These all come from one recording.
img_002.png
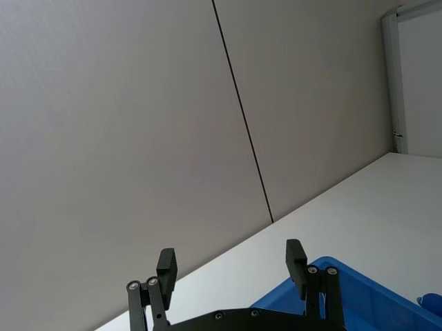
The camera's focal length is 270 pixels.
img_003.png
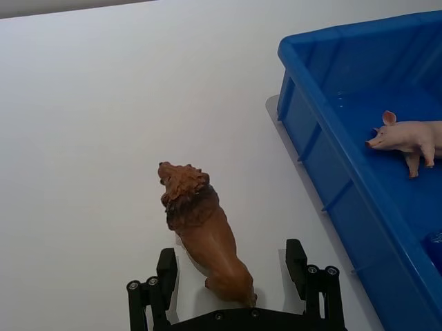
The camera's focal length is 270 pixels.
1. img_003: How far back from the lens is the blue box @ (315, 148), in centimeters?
19.7
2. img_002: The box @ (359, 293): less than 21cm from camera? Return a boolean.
False
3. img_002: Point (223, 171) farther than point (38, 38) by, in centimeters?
16.4
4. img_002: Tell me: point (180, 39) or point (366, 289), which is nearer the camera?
point (366, 289)
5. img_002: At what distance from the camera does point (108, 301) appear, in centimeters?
45.8
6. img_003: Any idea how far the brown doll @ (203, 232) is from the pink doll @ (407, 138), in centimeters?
17.4
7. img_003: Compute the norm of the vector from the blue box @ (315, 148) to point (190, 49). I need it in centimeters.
19.0
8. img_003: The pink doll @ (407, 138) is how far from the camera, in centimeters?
20.6
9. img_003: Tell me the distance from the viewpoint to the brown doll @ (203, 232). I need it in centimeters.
14.0
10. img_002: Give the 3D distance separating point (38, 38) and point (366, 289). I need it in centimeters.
52.0
